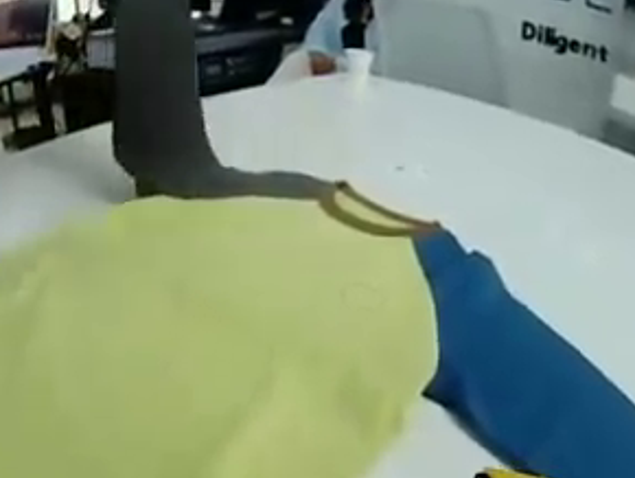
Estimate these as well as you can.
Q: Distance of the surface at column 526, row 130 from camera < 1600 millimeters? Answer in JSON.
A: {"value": true}
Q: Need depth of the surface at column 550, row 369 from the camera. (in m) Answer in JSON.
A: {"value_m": 0.300}
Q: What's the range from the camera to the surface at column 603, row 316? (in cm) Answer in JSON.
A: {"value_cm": 36.2}
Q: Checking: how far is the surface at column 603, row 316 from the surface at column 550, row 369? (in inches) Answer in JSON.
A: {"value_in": 4.4}
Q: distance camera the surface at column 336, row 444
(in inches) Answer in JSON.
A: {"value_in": 9.4}
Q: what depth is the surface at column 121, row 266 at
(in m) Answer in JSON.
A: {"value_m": 0.364}
